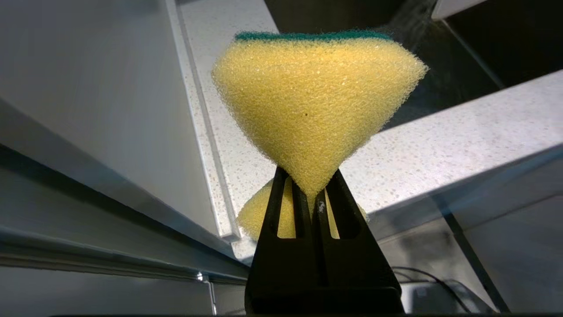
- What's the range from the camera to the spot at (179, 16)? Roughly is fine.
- 19in.
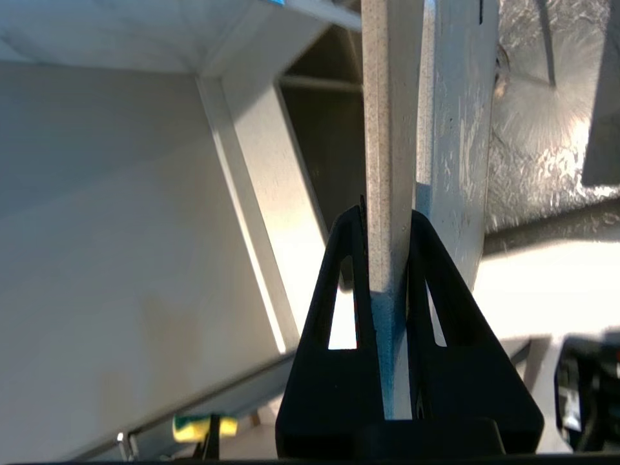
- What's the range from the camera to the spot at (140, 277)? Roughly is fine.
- 28in.
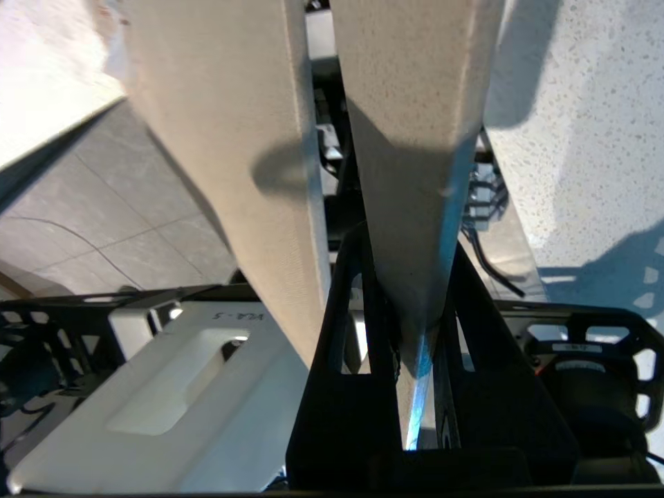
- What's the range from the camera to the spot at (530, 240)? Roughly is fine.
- 16in.
